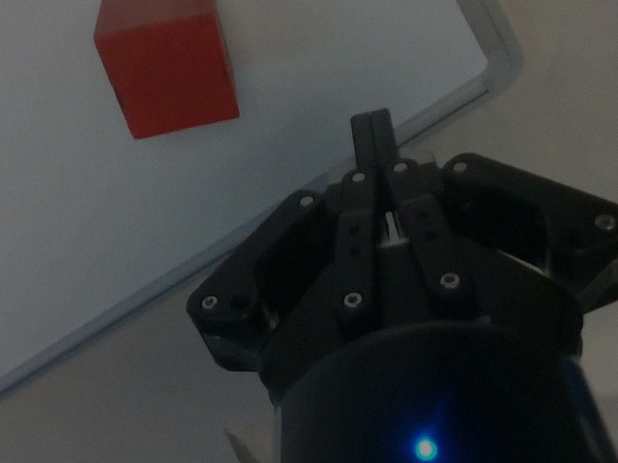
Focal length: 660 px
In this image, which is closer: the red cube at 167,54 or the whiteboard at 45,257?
red cube
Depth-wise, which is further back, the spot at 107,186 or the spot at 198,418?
spot at 198,418
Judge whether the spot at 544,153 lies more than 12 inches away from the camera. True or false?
true
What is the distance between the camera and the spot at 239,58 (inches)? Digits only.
13.0
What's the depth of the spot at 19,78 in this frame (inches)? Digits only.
12.7
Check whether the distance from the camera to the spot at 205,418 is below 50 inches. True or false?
true
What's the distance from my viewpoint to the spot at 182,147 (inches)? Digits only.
14.1
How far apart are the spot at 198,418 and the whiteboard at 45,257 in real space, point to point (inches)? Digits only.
7.6
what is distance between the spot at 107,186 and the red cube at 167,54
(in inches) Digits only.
4.7
